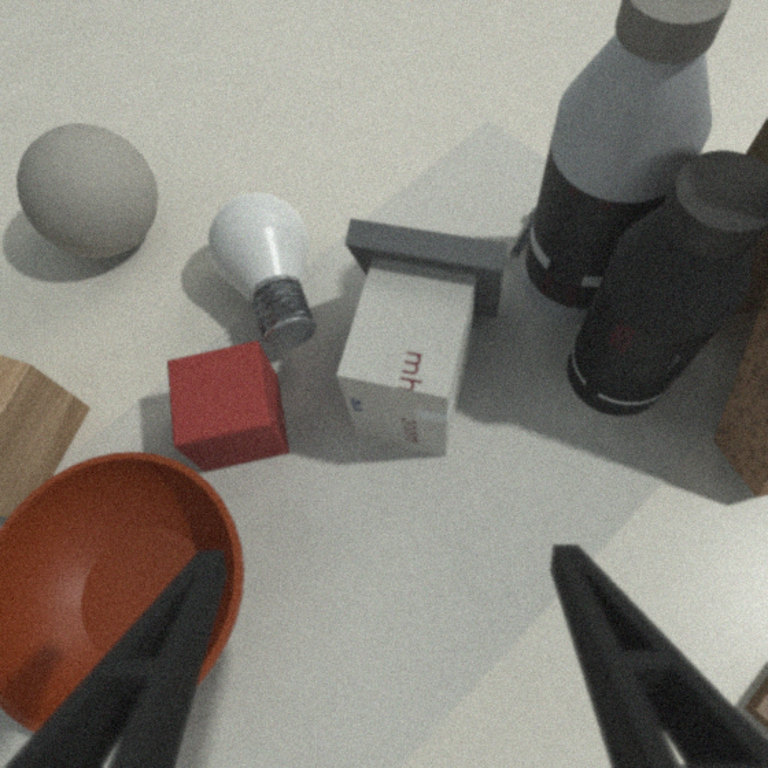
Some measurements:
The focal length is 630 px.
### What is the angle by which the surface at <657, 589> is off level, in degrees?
0

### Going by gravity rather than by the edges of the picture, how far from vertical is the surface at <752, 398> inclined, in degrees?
0

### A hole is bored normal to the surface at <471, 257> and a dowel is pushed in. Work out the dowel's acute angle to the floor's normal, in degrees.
19

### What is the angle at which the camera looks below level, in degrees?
66

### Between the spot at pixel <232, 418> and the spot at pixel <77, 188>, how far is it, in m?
0.14

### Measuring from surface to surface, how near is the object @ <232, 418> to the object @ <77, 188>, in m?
0.09

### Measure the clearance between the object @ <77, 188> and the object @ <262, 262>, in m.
0.04

